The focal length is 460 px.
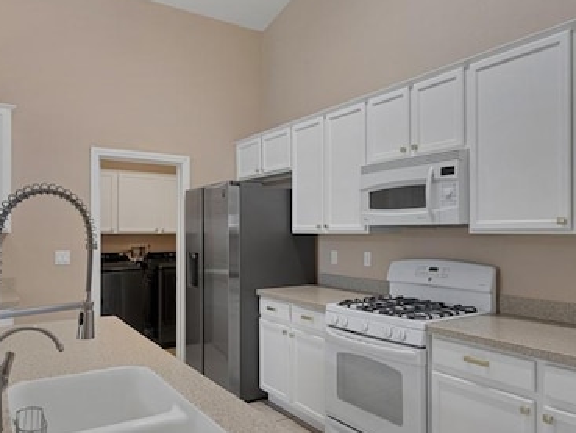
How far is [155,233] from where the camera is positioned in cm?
575

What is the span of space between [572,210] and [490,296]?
74cm

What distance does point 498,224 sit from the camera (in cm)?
231

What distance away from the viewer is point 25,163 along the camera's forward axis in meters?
3.68

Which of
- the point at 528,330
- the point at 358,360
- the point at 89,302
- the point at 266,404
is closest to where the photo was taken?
the point at 89,302

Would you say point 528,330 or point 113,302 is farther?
point 113,302

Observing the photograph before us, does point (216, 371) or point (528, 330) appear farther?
point (216, 371)

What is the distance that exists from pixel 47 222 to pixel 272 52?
2.73m

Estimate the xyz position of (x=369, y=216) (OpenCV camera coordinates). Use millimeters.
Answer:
(531, 1, 3000)

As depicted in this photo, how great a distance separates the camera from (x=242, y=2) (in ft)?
14.8

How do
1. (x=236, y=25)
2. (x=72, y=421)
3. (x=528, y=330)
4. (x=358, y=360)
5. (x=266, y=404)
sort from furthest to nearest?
(x=236, y=25)
(x=266, y=404)
(x=358, y=360)
(x=528, y=330)
(x=72, y=421)

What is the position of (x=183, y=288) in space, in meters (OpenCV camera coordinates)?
(-1.02, 0.70, 4.45)

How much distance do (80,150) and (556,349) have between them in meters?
3.70

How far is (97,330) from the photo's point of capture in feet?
6.89

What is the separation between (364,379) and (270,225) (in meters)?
1.60

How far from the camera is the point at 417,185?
2.67 meters

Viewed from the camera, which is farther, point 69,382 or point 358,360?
point 358,360

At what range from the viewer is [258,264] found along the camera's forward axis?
3714 mm

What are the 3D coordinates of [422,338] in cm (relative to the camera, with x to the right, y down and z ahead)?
(65, 59, 222)

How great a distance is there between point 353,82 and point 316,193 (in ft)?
3.25

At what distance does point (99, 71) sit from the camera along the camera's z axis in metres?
4.02

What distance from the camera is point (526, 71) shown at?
2.18 metres

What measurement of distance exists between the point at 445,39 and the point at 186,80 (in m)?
2.53
